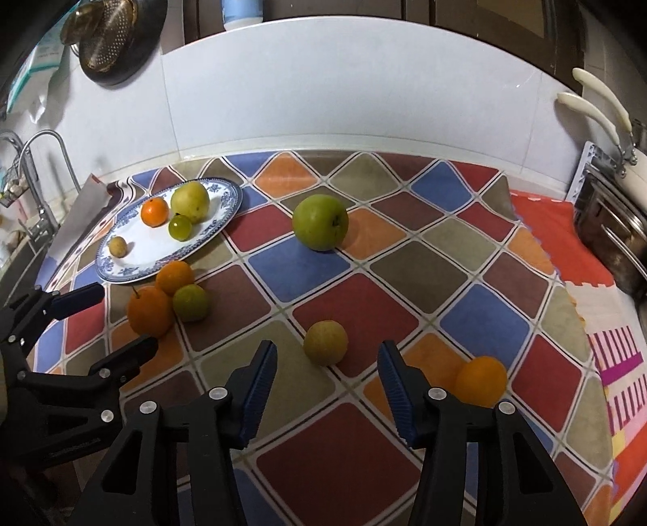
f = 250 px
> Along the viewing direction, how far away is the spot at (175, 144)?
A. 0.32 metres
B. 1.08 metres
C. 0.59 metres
A. 0.32 metres
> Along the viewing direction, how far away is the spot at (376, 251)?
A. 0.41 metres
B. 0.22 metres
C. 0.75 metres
B. 0.22 metres
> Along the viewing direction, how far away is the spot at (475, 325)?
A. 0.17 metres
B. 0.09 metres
A. 0.17 metres
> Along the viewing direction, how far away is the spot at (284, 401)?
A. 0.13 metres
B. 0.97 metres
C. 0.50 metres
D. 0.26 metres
A. 0.13 metres
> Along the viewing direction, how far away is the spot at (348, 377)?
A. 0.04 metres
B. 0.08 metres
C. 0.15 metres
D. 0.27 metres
C. 0.15 metres
